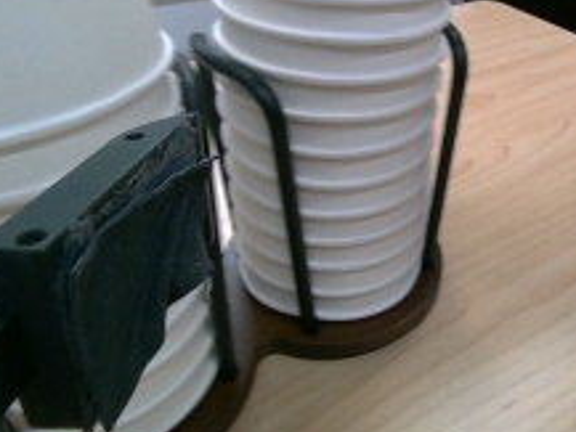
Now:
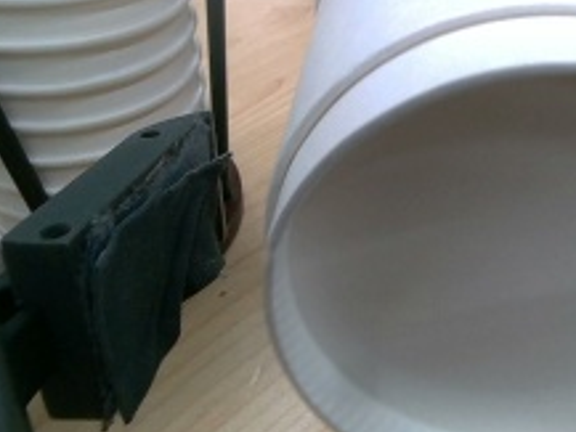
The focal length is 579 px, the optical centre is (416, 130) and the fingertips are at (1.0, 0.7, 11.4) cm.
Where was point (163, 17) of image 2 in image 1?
[422, 100]
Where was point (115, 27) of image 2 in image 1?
[389, 107]
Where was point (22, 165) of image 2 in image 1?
[294, 215]
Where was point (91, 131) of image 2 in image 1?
[351, 191]
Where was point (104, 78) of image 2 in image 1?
[372, 147]
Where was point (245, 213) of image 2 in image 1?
[444, 281]
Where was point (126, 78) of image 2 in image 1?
[387, 148]
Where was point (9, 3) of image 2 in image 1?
[321, 82]
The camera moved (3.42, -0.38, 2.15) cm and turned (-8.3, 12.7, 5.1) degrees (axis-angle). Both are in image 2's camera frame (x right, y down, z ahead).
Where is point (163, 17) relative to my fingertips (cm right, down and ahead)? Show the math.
Match in image 1: (422, 100)
Lens distortion: small
Corrected for the turn = (422, 100) rotated by (8.3, -12.7, -5.1) degrees = (284, 18)
Parallax in x = 284 − 163 = 121 px
Pixels from centre = 284 − 416 = -132 px
Depth = (focal length × move right − pixels from centre × move ahead) / parallax = (579 × 3.42 − (-132) × 2.15) / 121 = (1980.18 − (-283.8)) / 121 = 2263.98 / 121 = 18.7 cm
Right of the camera = (x − centre x) × depth / focal length = (163 − 416) × 18.7 / 579 = -8.2 cm
Down from the camera = (y − centre y) × depth / focal length = (17 − 130) × 18.7 / 579 = -3.6 cm
From the fingertips = (right, down, depth) − fingertips = (-8.2, -3.6, 18.7) − (1.0, 0.7, 11.4) = (-9.2, -4.3, 7.3) cm
Between the fingers? no
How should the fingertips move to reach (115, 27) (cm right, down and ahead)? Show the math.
Match in image 1: (389, 107)
Lens distortion: small
Corrected for the turn = (389, 107) rotated by (8.3, -12.7, -5.1) degrees = (249, 28)
Parallax in x = 249 − 115 = 134 px
Pixels from centre = 249 − 416 = -167 px
Depth = (focal length × move right − pixels from centre × move ahead) / parallax = (579 × 3.42 − (-167) × 2.15) / 134 = (1980.18 − (-359.05)) / 134 = 2339.23 / 134 = 17.5 cm
Right of the camera = (x − centre x) × depth / focal length = (115 − 416) × 17.5 / 579 = -9.1 cm
Down from the camera = (y − centre y) × depth / focal length = (27 − 130) × 17.5 / 579 = -3.1 cm
From the fingertips = (right, down, depth) − fingertips = (-9.1, -3.1, 17.5) − (1.0, 0.7, 11.4) = (-10.1, -3.8, 6.1) cm
Between the fingers? no
